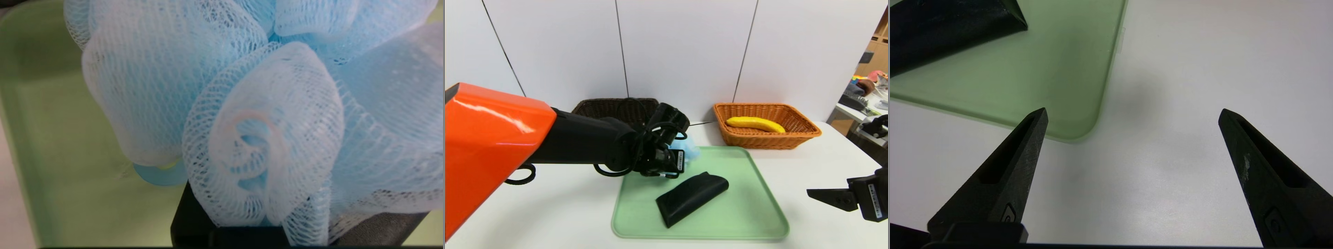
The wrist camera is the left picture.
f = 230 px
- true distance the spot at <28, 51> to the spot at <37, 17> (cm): 2.1
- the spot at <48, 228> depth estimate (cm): 14.2
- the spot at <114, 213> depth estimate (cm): 14.6
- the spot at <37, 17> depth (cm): 13.3
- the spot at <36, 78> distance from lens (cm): 13.9
